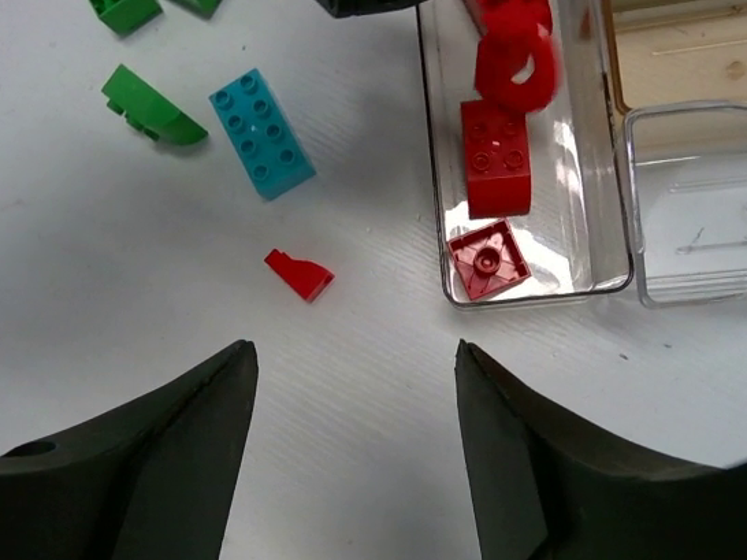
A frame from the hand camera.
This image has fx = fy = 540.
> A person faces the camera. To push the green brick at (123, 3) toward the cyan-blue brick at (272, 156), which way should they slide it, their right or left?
left
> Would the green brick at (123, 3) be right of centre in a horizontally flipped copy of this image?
yes
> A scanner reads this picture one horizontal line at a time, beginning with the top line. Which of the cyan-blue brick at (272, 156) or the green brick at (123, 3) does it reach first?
the green brick
